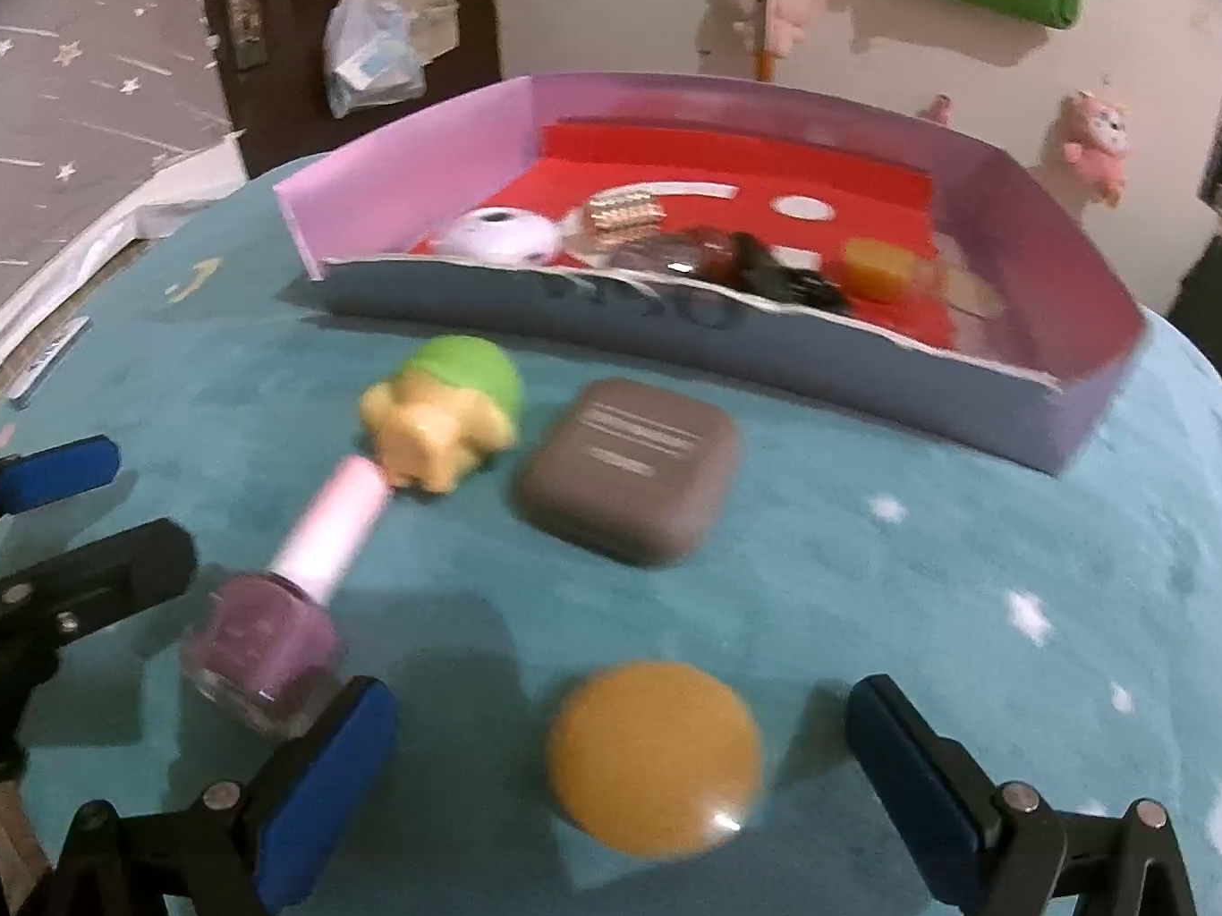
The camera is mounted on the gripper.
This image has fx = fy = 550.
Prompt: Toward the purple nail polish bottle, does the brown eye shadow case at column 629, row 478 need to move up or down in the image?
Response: Down.

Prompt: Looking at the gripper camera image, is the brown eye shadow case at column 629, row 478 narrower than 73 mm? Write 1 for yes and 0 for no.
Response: 1

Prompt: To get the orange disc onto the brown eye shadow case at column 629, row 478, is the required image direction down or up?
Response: Up.

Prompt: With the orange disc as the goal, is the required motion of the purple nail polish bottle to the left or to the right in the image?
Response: Right.

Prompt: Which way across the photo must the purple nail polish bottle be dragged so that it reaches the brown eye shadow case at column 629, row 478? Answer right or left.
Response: Right.

